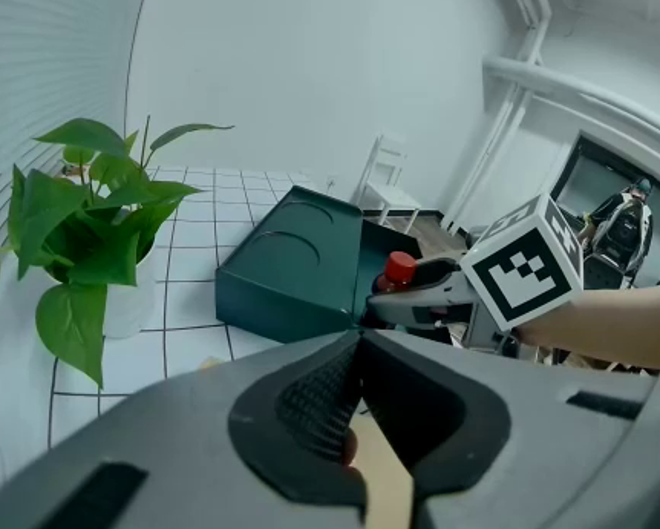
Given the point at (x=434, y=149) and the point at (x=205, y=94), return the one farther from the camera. The point at (x=434, y=149).
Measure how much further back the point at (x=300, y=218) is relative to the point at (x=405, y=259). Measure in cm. 10 centimeters.
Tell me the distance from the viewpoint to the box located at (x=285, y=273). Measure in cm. 25 centimeters.
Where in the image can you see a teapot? No teapot in view.
